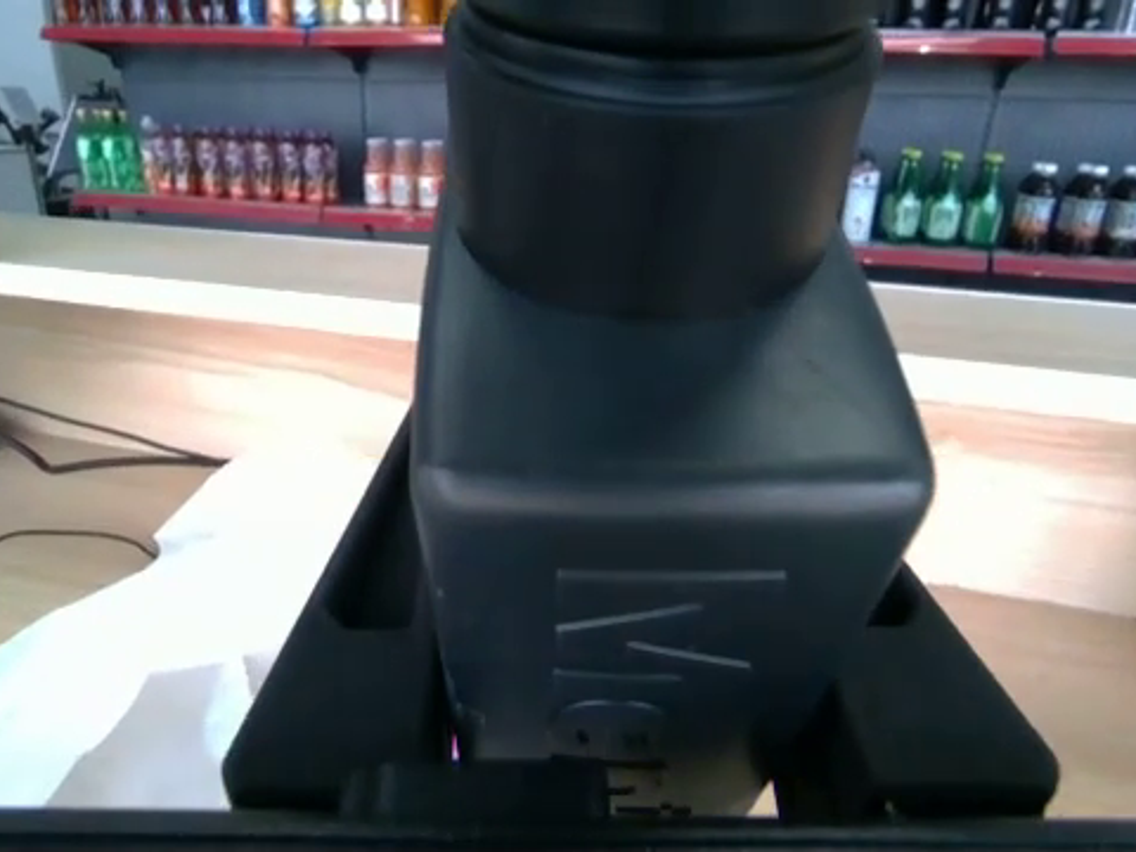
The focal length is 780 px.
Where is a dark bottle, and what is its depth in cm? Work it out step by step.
Position in the image: (1040, 192)
Endpoints: (1023, 252), (1046, 162)
Size in pixels = √((1046 - 1023)² + (252 - 162)²) = 93 px
Physical size ≈ 17.1 cm
Depth = focal length · physical size / size in pixels = 780 · 17.1 / 93 = 143.4 cm
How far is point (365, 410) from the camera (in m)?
0.51
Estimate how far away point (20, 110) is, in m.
2.82
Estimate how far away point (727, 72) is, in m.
0.05
